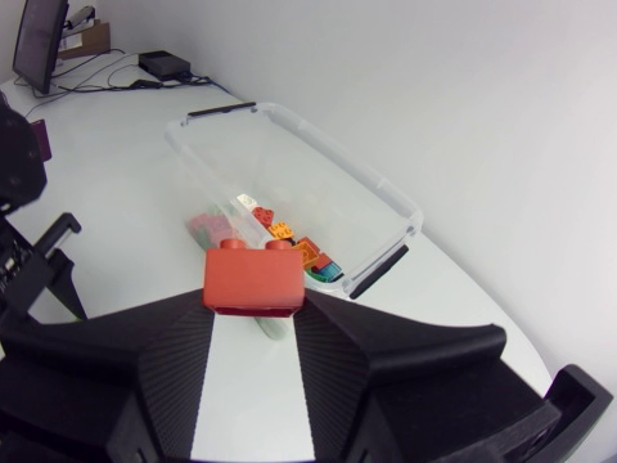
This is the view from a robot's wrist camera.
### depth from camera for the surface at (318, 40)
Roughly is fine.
The surface at (318, 40) sits about 57 centimetres away.

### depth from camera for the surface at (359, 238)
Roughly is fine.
The surface at (359, 238) sits about 39 centimetres away.

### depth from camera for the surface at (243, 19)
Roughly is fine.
The surface at (243, 19) sits about 66 centimetres away.

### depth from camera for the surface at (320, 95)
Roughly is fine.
The surface at (320, 95) sits about 64 centimetres away.

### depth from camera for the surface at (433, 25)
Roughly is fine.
The surface at (433, 25) sits about 40 centimetres away.

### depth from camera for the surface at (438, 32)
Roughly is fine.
The surface at (438, 32) sits about 40 centimetres away.

